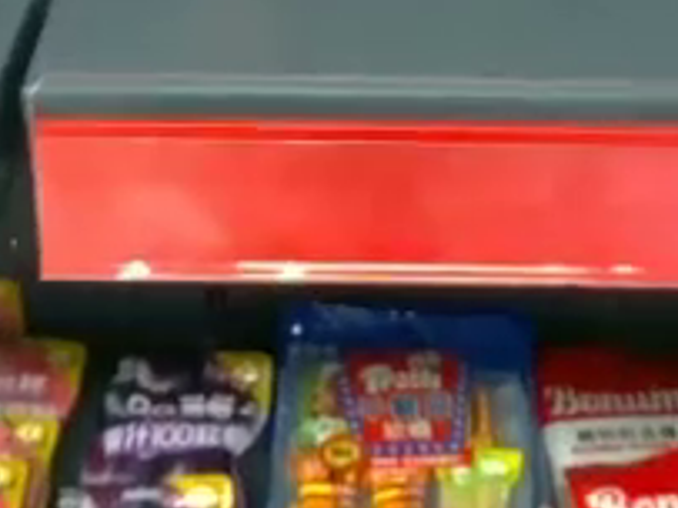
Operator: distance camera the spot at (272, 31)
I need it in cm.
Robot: about 29.1 cm
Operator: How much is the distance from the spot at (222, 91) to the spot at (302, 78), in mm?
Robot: about 20 mm
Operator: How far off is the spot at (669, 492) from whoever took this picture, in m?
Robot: about 0.616 m
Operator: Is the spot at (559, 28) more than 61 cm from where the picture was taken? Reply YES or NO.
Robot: NO
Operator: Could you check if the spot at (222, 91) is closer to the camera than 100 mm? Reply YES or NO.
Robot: NO
